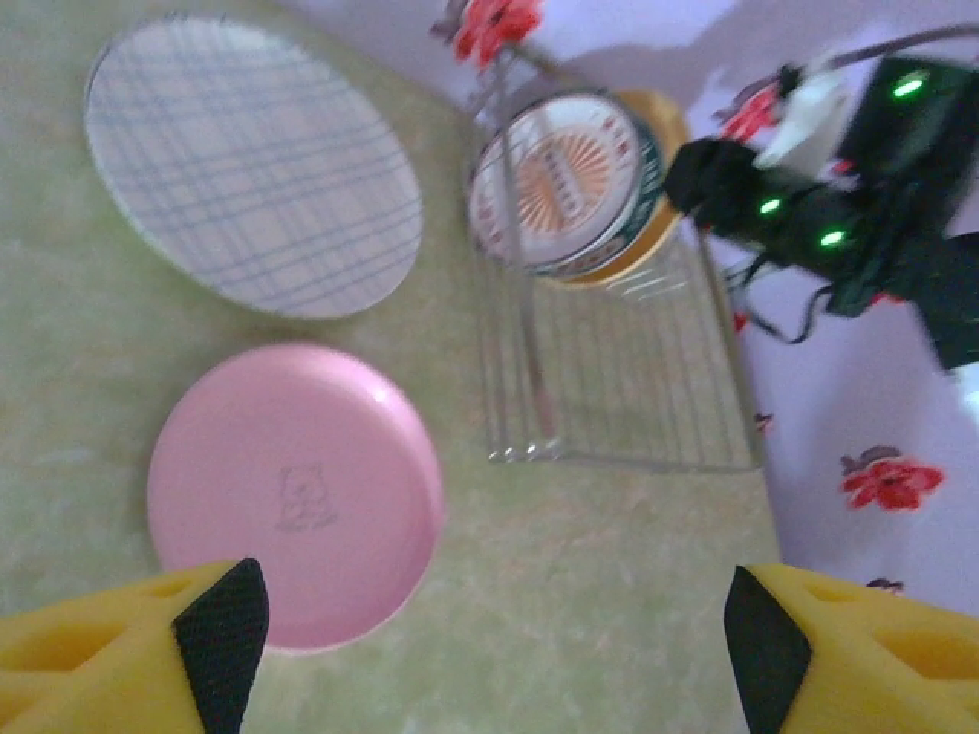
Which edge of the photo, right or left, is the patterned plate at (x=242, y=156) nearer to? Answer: left
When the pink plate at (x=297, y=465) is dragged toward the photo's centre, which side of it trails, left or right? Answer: left
